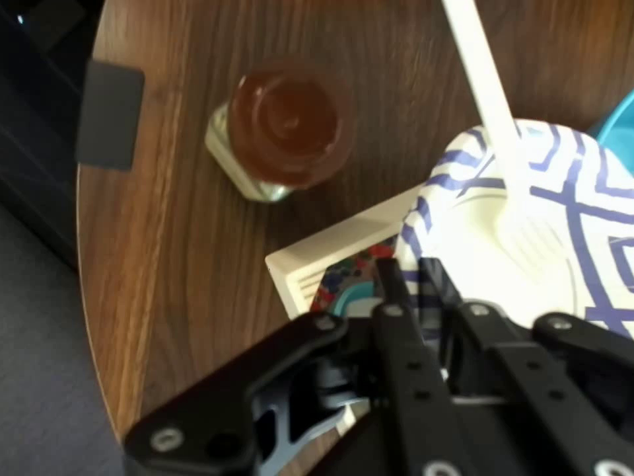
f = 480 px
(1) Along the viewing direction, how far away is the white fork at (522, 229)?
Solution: Around 19.2 cm.
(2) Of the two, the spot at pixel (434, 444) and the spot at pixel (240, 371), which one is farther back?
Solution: The spot at pixel (240, 371) is the farther one.
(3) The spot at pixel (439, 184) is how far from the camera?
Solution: Maybe 17.3 cm.
